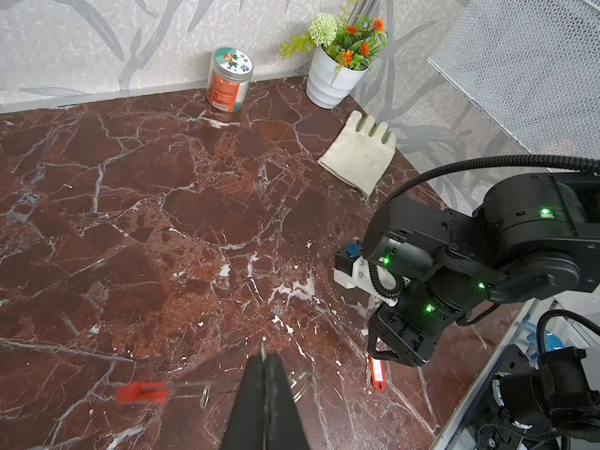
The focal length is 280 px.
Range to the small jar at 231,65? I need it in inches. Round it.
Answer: Estimated at 21 inches.
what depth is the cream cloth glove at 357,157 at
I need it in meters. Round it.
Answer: 0.65 meters or so.
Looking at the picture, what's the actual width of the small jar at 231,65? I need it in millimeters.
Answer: Roughly 80 millimeters.
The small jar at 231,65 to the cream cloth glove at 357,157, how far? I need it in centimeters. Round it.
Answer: ~33 centimeters
